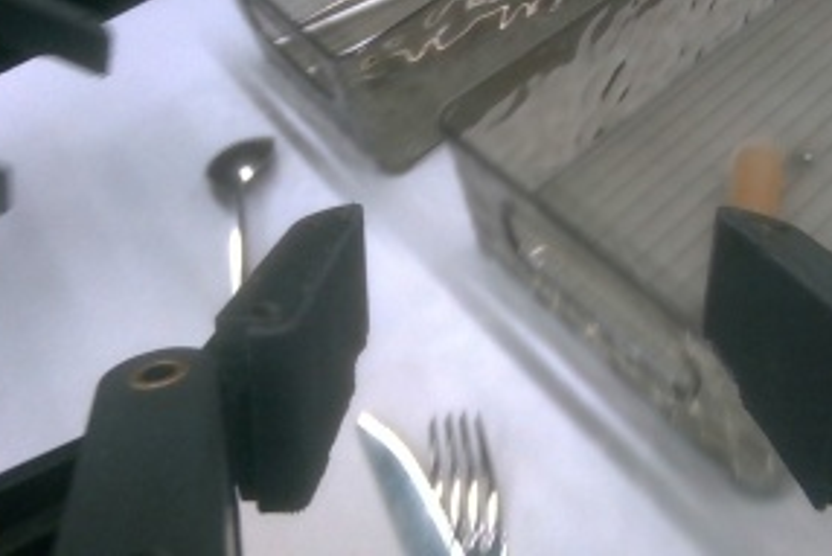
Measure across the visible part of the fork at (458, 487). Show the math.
True size ≈ 1.9 cm
Opposite edges: (438, 492), (492, 480)
Size in pixels = √((492 - 438)² + (492 - 480)²) = 55 px
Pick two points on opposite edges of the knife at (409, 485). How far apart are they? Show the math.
True size ≈ 1.6 cm
Opposite edges: (385, 498), (427, 477)
Size in pixels = √((427 - 385)² + (498 - 477)²) = 47 px
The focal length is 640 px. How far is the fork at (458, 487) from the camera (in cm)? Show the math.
Depth = focal length · true size / size in pixels = 640 · 1.9 / 55 = 22.1 cm
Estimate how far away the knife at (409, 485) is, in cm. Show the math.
Depth = focal length · true size / size in pixels = 640 · 1.6 / 47 = 21.8 cm
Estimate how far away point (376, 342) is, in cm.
25.9
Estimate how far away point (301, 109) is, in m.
0.353
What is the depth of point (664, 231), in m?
0.267
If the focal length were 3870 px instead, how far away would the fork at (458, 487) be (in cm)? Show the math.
Depth = focal length · true size / size in pixels = 3870 · 1.9 / 55 = 133.7 cm
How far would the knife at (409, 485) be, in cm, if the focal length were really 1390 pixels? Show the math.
Depth = focal length · true size / size in pixels = 1390 · 1.6 / 47 = 47.3 cm
